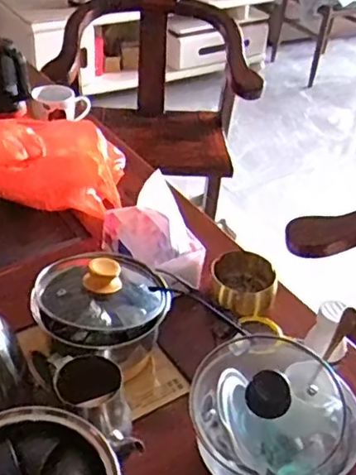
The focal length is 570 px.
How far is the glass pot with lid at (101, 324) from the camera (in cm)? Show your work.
Edges: (33, 284), (158, 331)
Actual span ~ 16.5 cm
Span in pixels = sqrt((158 - 33)**2 + (331 - 284)**2) = 134 px
Depth = focal length * actual span / span in pixels = 570 * 16.5 / 134 = 70.2 cm
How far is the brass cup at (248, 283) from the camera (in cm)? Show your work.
Edges: (211, 281), (278, 281)
Actual span ~ 9.6 cm
Span in pixels = 278 - 211 = 67 px
Depth = focal length * actual span / span in pixels = 570 * 9.6 / 67 = 81.7 cm
